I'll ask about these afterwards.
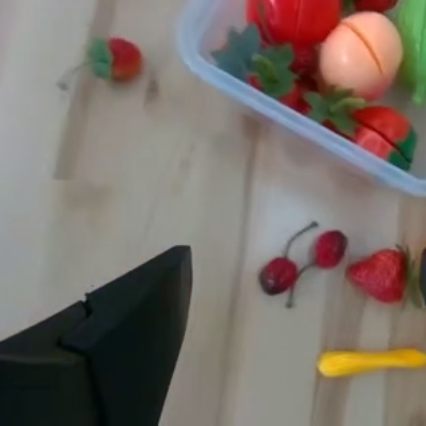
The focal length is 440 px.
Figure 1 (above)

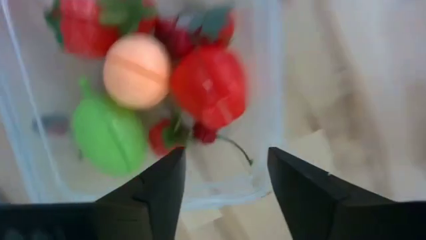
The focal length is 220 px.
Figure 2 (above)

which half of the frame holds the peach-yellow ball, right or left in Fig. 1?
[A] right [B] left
[A]
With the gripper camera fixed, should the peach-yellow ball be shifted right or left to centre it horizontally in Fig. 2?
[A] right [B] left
[A]
